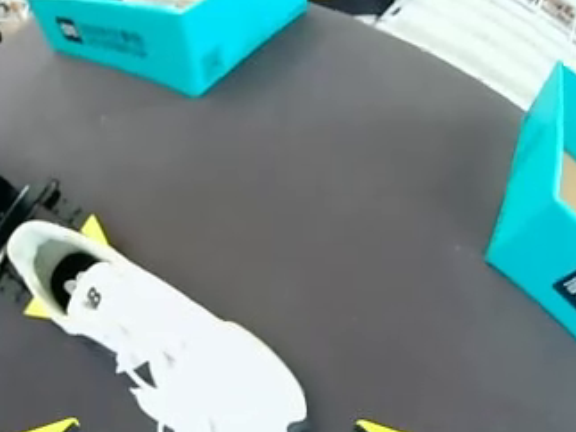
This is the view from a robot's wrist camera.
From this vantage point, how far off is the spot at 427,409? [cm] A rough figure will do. 31
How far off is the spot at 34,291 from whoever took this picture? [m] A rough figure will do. 0.27
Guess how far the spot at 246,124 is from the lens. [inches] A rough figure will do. 18
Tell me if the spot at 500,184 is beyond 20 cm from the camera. yep
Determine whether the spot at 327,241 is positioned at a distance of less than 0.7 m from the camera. yep
